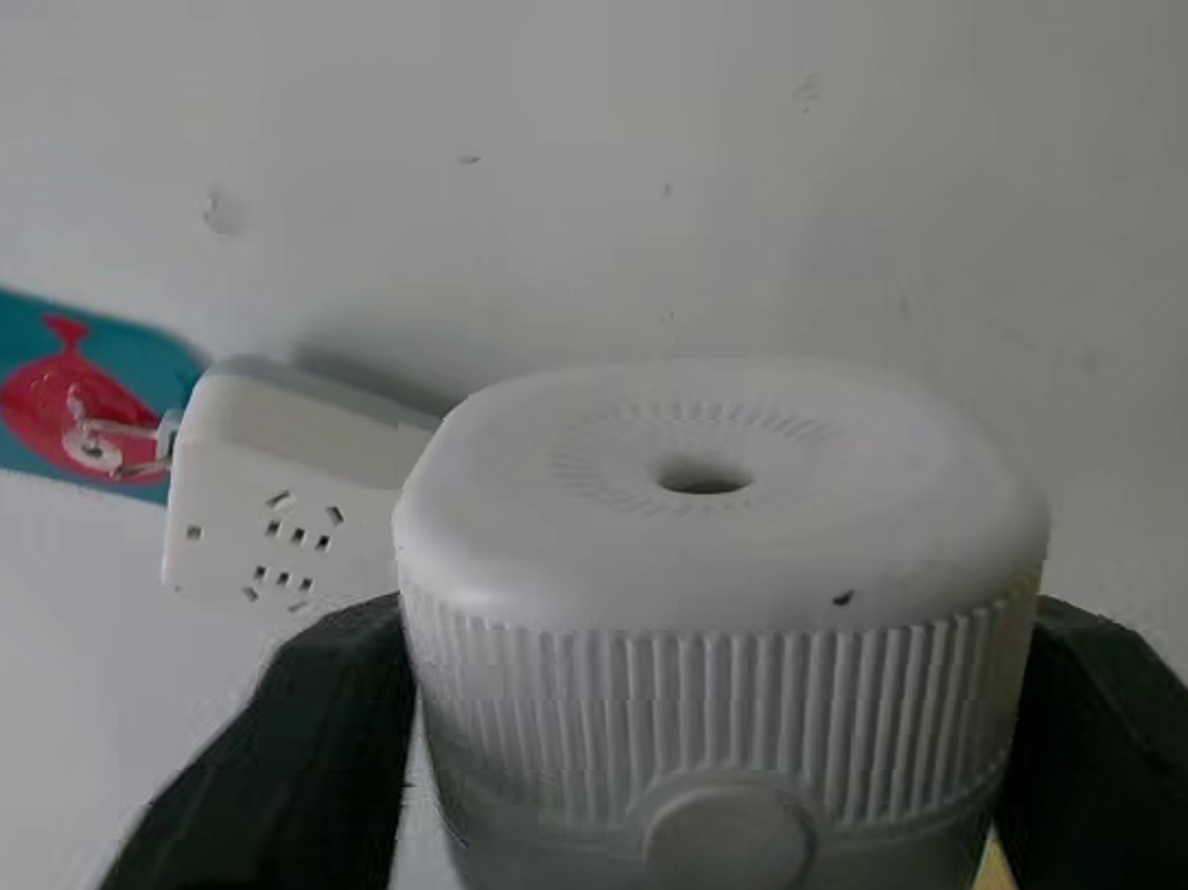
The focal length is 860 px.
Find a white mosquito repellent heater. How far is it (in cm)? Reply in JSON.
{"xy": [716, 635], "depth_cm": 6.4}
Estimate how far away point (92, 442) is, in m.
0.249
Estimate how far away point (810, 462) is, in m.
0.081
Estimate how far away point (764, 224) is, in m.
0.195
